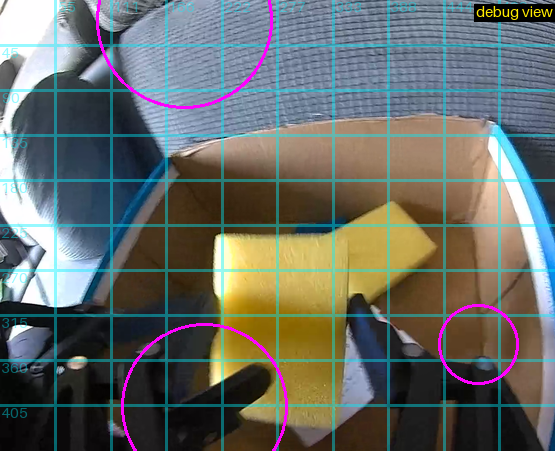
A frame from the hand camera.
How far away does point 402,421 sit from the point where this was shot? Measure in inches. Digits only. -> 1.8
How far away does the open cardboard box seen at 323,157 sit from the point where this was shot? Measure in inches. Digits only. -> 8.4
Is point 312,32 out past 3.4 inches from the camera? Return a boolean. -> true
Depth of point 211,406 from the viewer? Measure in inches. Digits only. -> 3.0
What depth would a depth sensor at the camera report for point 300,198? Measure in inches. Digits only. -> 10.2
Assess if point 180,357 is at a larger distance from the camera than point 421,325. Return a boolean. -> false
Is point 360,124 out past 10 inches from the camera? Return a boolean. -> false
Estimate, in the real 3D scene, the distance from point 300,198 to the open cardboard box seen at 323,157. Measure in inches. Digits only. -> 2.3
